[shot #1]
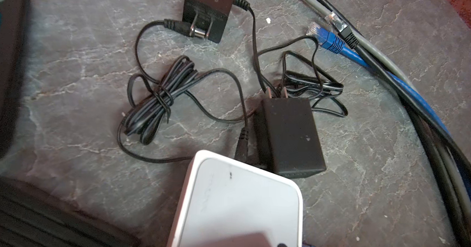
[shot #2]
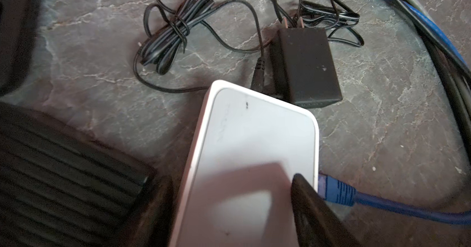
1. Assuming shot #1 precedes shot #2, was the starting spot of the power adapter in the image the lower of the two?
yes
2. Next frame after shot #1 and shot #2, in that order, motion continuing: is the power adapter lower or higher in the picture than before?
higher
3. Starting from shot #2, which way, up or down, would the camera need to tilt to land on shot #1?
up
